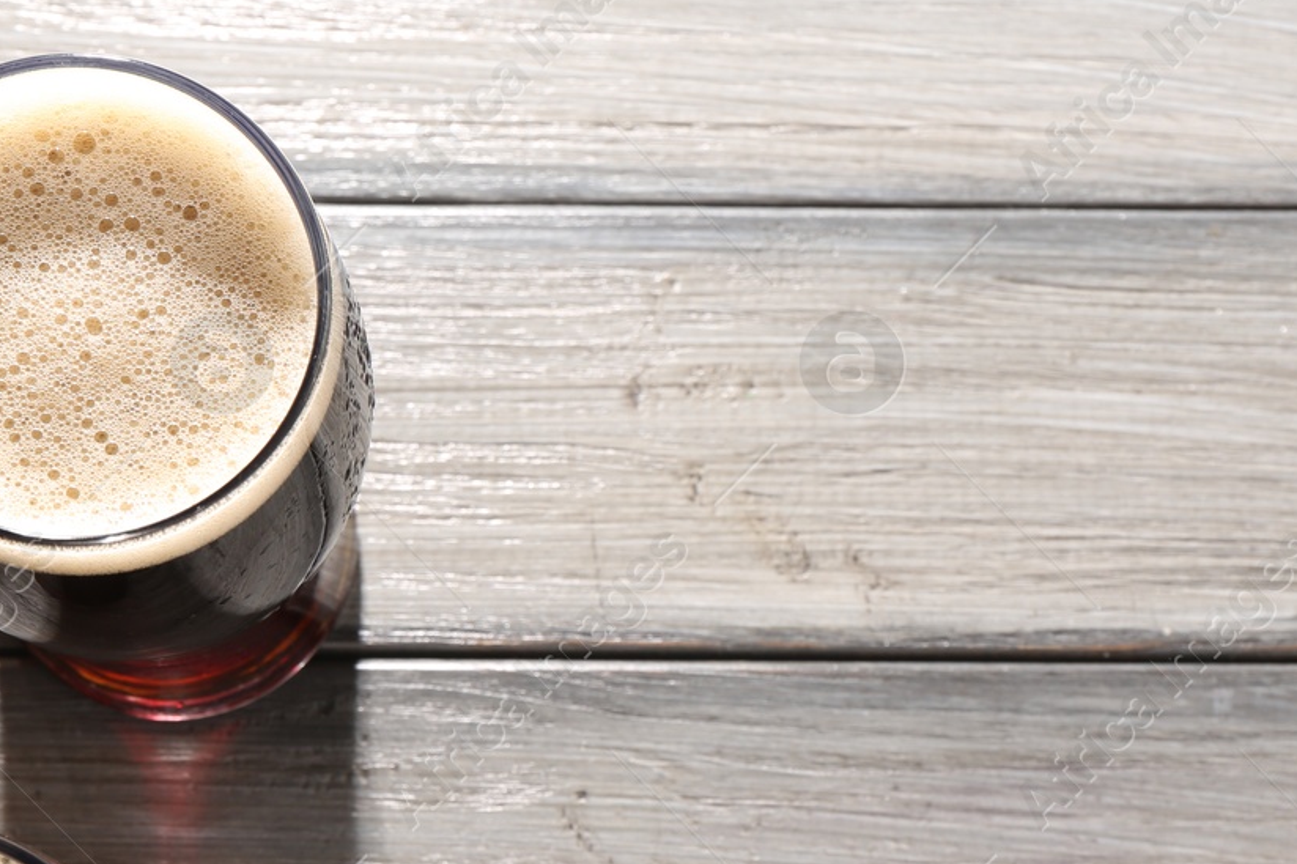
The actual distance between the glass base at (224, 658) and the surface at (652, 584) is close to 3.4 inches.
The real-world distance between the surface at (1241, 98) and the surface at (606, 819) is approximately 7.7 inches.
From the viewpoint of this photo, the glass base at (224, 658) is 20.1 inches away.
The z-distance from the camera to the surface at (606, 819) is 20.6 inches.
The distance between the lens and the surface at (652, 584) is 20.8 inches.
Seen from the camera, the surface at (1241, 98) lies at a depth of 21.4 inches.
